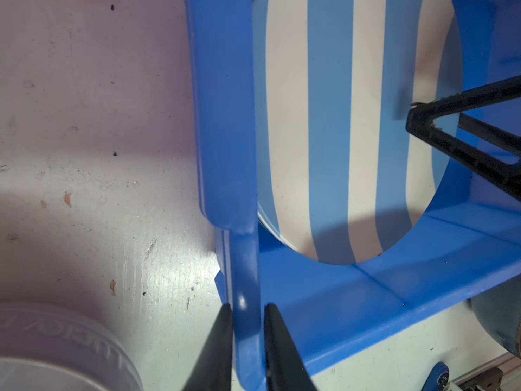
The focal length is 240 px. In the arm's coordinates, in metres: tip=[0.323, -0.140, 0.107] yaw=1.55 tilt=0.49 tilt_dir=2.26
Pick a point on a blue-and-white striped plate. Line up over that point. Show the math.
Blue-and-white striped plate: pixel (358, 42)
Going straight down, the gripper lands at: (247, 320)
Gap right in the image ≈ 0.093 m
Gap up in the image ≈ 0.126 m
Image right, in the arm's axes = (cos(yaw), sin(yaw)) = (cos(1.55), sin(1.55)) = (0.021, 1.000)
Image up, in the arm's axes = (-sin(yaw), cos(yaw)) = (-1.000, 0.021)
Move = gap right * image right + gap up * image up = 0.093 * (0.021, 1.000) + 0.126 * (-1.000, 0.021) = (-0.124, 0.096) m
New position = tip + move = (0.323, -0.140) + (-0.124, 0.096) = (0.199, -0.044) m
Distance to move = sqrt((-0.124)^2 + 0.096^2) = 0.157 m
Lined up to begin with (within 0.02 m)? 0.157 >= 0.02, so no
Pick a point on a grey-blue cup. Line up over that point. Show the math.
Grey-blue cup: pixel (520, 310)
Going straight down, the gripper lands at: (247, 320)
Gap right in the image ≈ 0.367 m
Gap up in the image ≈ -0.117 m, ignoring height (the point only appears above the landing spot because of the viewpoint)
Image right, in the arm's axes = (cos(yaw), sin(yaw)) = (cos(1.55), sin(1.55)) = (0.021, 1.000)
Image up, in the arm's axes = (-sin(yaw), cos(yaw)) = (-1.000, 0.021)
Move = gap right * image right + gap up * image up = 0.367 * (0.021, 1.000) + (-0.117) * (-1.000, 0.021) = (0.125, 0.365) m
New position = tip + move = (0.323, -0.140) + (0.125, 0.365) = (0.448, 0.225) m
Distance to move = sqrt(0.125^2 + 0.365^2) = 0.386 m
Lined up to begin with (within 0.02 m)? 0.386 >= 0.02, so no
